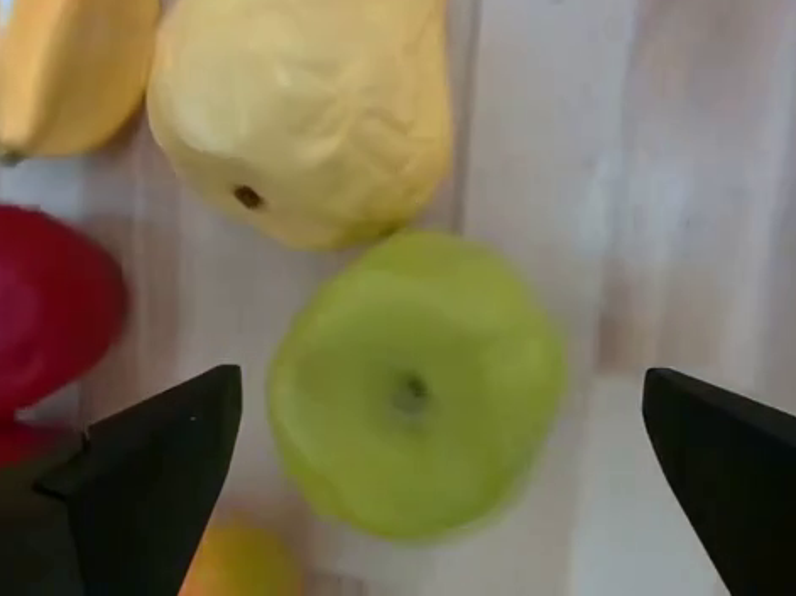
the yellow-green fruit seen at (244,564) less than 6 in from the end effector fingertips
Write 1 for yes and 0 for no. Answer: 1
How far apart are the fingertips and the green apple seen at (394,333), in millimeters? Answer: About 15 mm.
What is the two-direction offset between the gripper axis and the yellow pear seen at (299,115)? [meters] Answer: 0.030 m to the left; 0.050 m up.
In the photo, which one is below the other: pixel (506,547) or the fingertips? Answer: Pixel (506,547).
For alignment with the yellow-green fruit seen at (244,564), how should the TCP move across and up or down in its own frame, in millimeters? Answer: 53 mm to the left; 71 mm down.
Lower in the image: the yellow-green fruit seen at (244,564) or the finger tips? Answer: The yellow-green fruit seen at (244,564).
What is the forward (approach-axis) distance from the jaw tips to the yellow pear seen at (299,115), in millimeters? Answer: About 23 mm.
